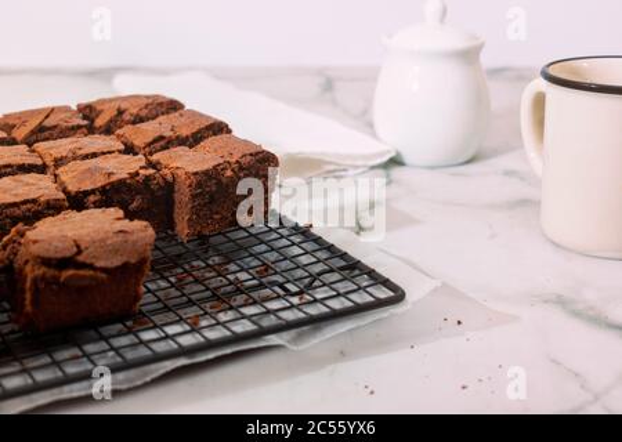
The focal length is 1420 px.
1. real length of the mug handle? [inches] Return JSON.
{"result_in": 1.8}
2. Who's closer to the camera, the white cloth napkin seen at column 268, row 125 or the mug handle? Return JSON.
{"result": "mug handle"}
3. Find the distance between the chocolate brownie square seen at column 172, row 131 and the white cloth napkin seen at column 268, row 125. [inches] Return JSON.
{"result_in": 4.4}
